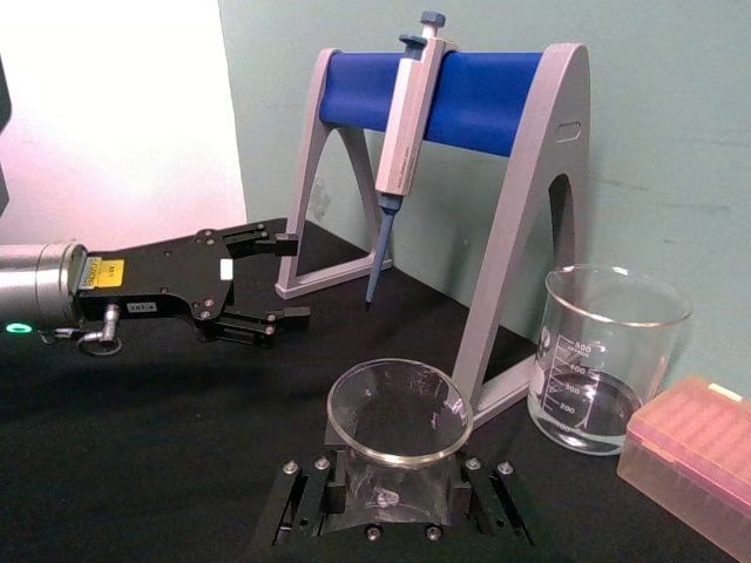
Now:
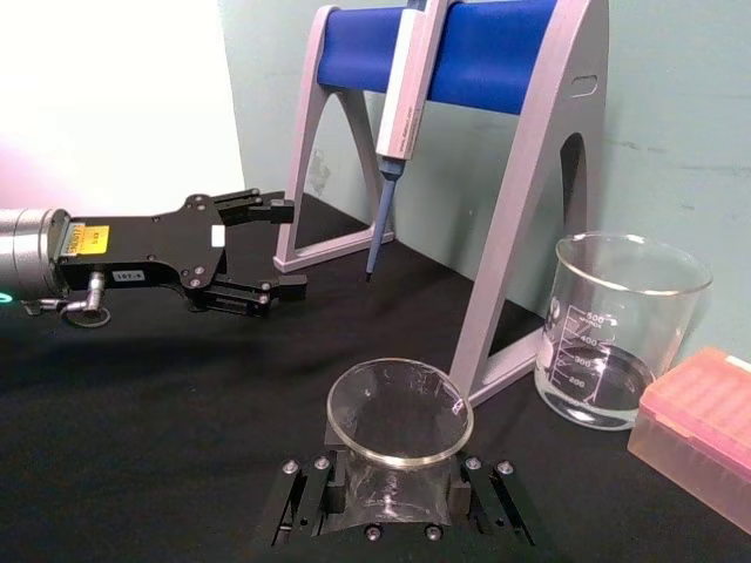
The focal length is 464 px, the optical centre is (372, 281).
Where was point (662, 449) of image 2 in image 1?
[649, 474]
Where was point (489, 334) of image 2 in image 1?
[485, 359]
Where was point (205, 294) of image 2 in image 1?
[215, 326]
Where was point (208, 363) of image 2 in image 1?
[213, 389]
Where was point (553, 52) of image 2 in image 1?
[539, 102]
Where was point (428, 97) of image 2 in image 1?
[425, 138]
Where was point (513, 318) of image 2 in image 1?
[506, 345]
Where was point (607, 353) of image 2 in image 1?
[596, 380]
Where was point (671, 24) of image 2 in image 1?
[648, 74]
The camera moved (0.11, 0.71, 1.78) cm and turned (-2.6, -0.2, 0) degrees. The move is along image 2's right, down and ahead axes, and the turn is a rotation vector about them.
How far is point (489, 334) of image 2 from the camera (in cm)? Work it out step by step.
Same point in image 1: (485, 359)
Lens distortion: small
With the camera's turn undone = (485, 359) rotated by (2.6, 0.2, 0) degrees = (486, 338)
Parallax in y = 338 − 334 = 4 px, too small to triangulate
Depth ≈ 32.5 cm
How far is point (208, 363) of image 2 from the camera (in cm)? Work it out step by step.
Same point in image 1: (213, 389)
Lens distortion: small
With the camera's turn undone = (213, 389) rotated by (2.6, 0.2, 0) degrees = (216, 367)
Parallax in x = 216 − 208 = 8 px, too small to triangulate
Depth ≈ 39.3 cm
